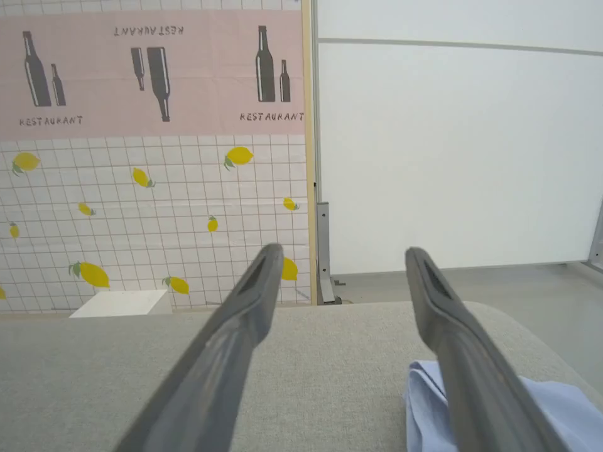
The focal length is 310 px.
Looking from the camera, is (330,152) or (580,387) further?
(330,152)

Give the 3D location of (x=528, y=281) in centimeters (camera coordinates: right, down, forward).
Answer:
(97.6, 24.0, 123.6)

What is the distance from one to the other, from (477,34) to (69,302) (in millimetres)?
1586

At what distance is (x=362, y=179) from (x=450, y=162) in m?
0.323

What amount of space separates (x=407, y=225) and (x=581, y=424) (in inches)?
34.93

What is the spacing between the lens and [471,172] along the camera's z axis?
107.4 centimetres

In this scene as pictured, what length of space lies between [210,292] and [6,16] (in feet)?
3.006

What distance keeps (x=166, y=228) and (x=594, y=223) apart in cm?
161.1

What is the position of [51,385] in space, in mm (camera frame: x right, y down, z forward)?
(-279, 179, 362)

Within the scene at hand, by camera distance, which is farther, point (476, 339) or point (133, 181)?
point (133, 181)

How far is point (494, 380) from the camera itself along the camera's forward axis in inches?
2.32

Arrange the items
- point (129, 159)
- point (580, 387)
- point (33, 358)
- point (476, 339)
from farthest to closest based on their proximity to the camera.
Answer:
point (129, 159)
point (33, 358)
point (580, 387)
point (476, 339)

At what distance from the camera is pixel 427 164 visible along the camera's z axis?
106.2 cm

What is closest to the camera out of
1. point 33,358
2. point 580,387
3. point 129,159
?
point 580,387

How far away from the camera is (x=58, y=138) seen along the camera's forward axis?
2.934 feet

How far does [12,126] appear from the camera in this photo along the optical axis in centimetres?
88.5

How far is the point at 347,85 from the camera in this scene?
0.986 m

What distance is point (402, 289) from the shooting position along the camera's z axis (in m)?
1.200

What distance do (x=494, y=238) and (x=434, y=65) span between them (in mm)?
690

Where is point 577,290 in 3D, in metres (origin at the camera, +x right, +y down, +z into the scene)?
(1.151, 0.270, 1.167)

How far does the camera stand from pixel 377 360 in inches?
14.78

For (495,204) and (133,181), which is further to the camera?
(495,204)

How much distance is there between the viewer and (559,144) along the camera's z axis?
3.437 feet
